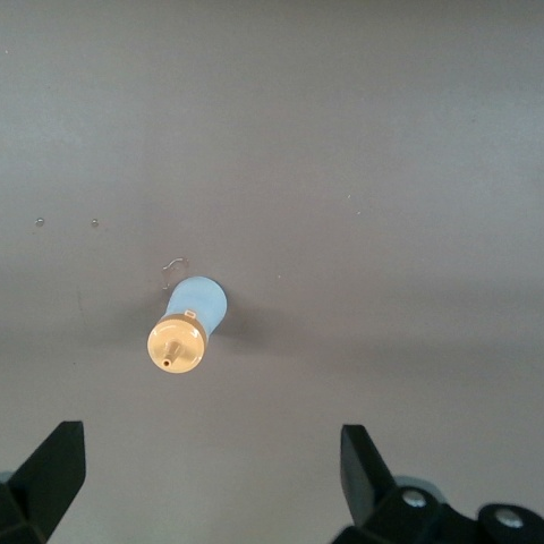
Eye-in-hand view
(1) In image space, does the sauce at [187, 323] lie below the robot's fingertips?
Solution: no
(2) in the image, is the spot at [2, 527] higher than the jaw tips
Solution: no
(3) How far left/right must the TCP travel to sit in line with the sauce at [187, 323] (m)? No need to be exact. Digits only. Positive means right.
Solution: -0.04
